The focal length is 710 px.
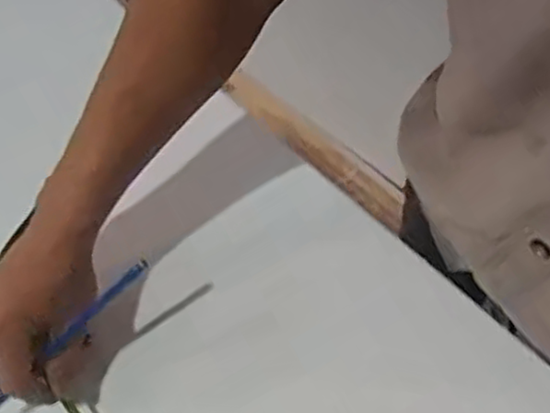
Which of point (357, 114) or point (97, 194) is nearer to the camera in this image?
point (97, 194)

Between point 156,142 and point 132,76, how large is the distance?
6.3cm

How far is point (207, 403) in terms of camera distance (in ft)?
1.95

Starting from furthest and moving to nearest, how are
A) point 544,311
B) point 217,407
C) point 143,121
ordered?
1. point 217,407
2. point 143,121
3. point 544,311

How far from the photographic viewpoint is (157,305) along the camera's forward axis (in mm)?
597

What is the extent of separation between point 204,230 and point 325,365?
164 mm

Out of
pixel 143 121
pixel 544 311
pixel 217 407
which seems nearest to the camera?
pixel 544 311

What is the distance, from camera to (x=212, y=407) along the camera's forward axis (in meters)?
0.59

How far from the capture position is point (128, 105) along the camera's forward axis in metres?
0.48

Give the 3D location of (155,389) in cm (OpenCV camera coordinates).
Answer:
(-9.8, 14.9, 57.8)

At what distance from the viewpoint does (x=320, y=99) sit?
24.01 inches

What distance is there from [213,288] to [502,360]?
0.27m

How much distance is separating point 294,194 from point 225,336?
5.54 inches

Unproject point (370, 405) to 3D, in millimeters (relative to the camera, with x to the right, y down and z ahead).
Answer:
(87, 180, 638)

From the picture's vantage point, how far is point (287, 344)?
2.067 ft

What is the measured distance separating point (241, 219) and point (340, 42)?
0.569 feet

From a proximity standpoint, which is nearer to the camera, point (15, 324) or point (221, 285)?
point (15, 324)

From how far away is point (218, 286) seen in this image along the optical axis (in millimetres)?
608

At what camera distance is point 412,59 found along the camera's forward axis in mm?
605

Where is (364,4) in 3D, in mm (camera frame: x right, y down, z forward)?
(72, -163, 575)

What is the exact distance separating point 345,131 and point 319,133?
0.02 meters

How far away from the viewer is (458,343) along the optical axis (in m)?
0.66

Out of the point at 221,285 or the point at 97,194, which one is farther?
the point at 221,285
